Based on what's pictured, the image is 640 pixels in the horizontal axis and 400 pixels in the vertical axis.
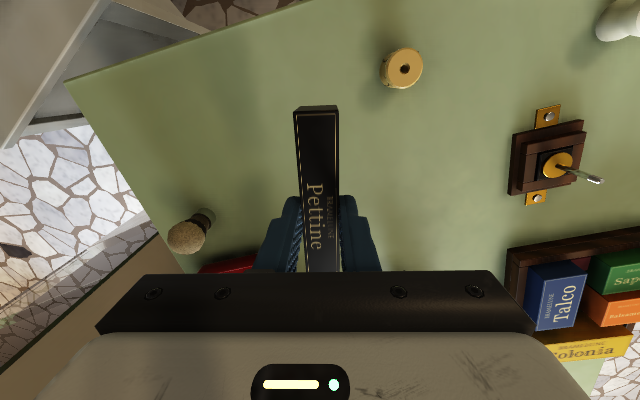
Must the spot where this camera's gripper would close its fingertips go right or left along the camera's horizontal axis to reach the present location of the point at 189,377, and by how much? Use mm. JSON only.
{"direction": "left", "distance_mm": 27}

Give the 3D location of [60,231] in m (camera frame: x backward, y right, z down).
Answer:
(-1.314, -1.417, 0.172)

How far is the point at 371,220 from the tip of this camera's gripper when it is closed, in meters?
0.194

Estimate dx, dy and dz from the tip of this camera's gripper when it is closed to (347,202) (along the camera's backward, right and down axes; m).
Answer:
(0.017, 0.016, -0.004)

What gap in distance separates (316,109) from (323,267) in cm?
10.4

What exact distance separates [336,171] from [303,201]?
1.09 inches

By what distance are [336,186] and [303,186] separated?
0.020 metres

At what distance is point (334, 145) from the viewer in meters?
0.131

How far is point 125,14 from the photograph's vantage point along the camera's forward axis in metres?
0.496

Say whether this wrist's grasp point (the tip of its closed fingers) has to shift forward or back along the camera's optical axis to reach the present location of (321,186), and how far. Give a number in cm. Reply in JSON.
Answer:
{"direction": "back", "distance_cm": 2.2}

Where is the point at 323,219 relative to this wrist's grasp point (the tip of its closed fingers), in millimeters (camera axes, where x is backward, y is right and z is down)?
(12, 2, 6)

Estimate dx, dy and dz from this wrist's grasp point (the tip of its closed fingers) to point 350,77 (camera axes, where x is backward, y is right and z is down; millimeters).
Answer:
(-100, 33, -140)

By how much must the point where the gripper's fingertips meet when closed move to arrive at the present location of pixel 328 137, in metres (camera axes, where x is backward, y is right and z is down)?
(0.034, 0.004, -0.039)

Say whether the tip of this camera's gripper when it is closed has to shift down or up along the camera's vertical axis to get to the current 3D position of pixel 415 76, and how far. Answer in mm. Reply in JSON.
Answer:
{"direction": "up", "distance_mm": 123}

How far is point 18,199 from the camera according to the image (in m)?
1.234

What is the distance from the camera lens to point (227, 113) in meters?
0.285

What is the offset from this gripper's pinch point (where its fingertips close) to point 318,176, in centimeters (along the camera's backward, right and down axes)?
(2.4, -0.2, -1.9)

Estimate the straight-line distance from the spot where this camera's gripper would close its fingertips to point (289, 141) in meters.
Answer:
0.159

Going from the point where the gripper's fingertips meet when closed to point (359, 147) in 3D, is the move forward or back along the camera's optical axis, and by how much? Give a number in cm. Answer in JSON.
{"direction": "forward", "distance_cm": 13.3}

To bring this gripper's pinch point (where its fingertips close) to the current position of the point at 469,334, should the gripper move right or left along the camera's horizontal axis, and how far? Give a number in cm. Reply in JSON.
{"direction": "right", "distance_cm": 3.4}
